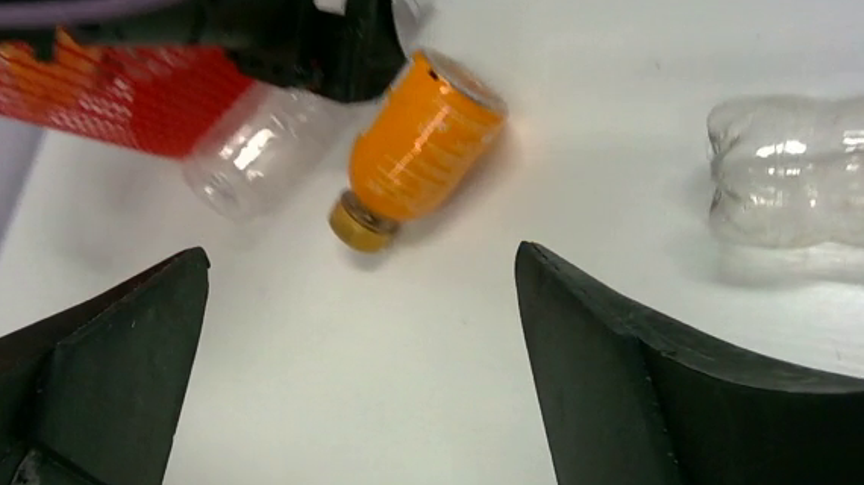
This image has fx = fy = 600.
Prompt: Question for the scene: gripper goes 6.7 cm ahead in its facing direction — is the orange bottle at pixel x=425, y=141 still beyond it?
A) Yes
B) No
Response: A

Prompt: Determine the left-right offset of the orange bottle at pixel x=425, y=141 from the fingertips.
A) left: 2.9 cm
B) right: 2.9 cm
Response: B

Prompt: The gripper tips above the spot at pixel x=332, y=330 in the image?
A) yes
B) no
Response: A

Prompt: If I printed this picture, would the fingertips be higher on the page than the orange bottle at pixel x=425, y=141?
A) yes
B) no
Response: B

